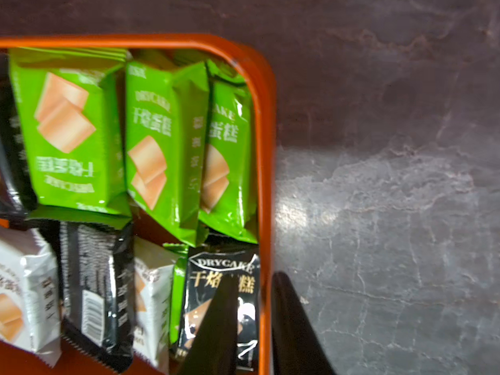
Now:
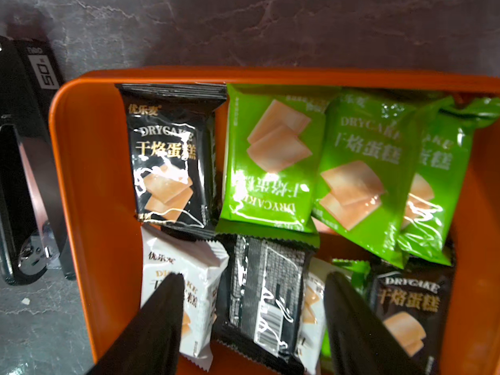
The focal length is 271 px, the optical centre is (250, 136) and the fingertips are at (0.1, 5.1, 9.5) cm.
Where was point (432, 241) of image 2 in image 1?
[236, 219]
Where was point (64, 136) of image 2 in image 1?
out of view
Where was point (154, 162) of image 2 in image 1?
out of view
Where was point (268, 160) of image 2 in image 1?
[60, 138]
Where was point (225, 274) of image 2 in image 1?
[57, 264]
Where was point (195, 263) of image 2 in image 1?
[13, 251]
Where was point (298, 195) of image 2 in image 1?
[93, 174]
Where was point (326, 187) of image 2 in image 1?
[133, 166]
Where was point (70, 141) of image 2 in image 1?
out of view
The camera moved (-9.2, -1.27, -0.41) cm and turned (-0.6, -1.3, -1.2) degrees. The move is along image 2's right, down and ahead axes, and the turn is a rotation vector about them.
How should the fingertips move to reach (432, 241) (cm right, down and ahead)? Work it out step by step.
Match in image 1: (236, 219)
Lens distortion: small
Without the rotation = (236, 219) rotated by (0.6, 1.3, 1.2) degrees = (240, 216)
Parallax in x = 240 - 432 = -192 px
Pixels from centre = 240 - 250 = -10 px
Depth = (focal length * move right - pixels from centre * move ahead) / parallax = (271 * (-9.2) - (-10) * (-0.41)) / (-192) = (-2493.2 - 4.1) / (-192) = -2497.3 / (-192) = 13.0 cm
Right of the camera ≈ 8.8 cm
Down from the camera ≈ 4.7 cm
Offset = (right, down, depth) - fingertips = (8.8, 4.7, 13.0) - (0.1, 5.1, 9.5) = (8.7, -0.4, 3.5) cm
Between the fingers? no
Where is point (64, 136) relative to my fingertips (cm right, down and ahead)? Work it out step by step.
Match in image 1: out of view, so can't triangulate
Estimated depth ≈ 11.5 cm
Right of the camera = (x - centre x) * depth / focal length = (64 - 250) * 11.5 / 271 = -7.9 cm
Down from the camera = (y - centre y) * depth / focal length = (136 - 136) * 11.5 / 271 = 0.0 cm
Offset = (right, down, depth) - fingertips = (-7.9, 0.0, 11.5) - (0.1, 5.1, 9.5) = (-8.0, -5.1, 2.0) cm
Between the fingers? no
